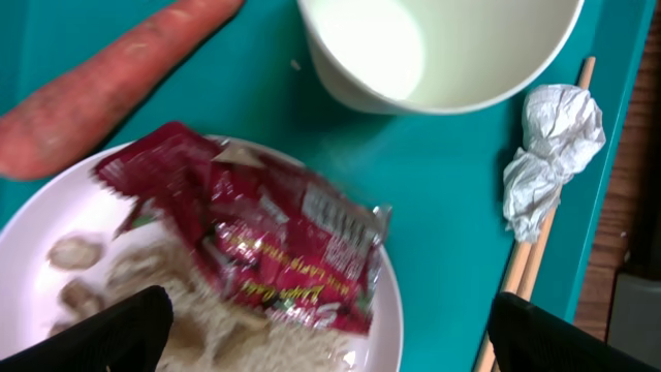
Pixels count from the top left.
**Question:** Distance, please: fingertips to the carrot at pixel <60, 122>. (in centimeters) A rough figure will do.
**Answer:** 13 centimeters

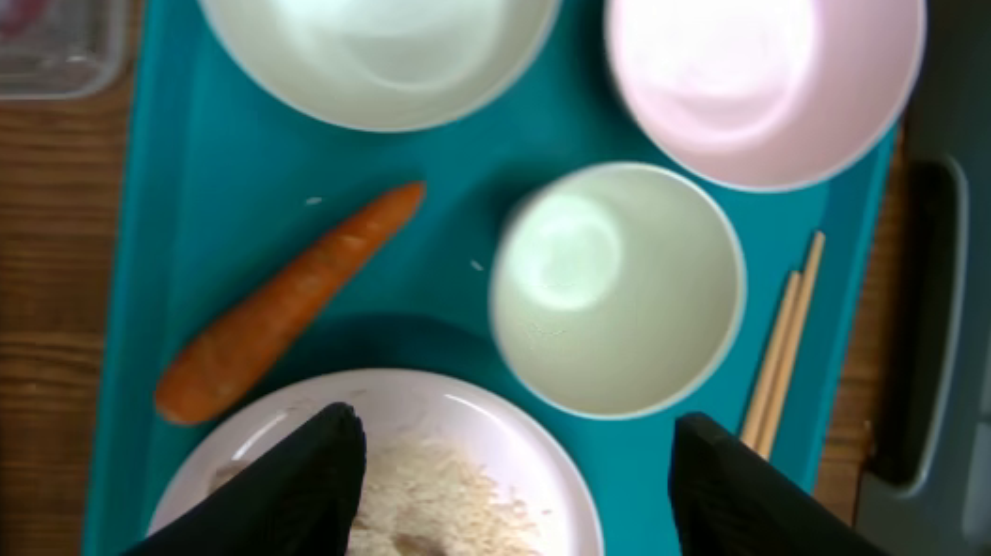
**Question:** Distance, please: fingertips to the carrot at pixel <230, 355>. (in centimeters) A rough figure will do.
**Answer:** 17 centimeters

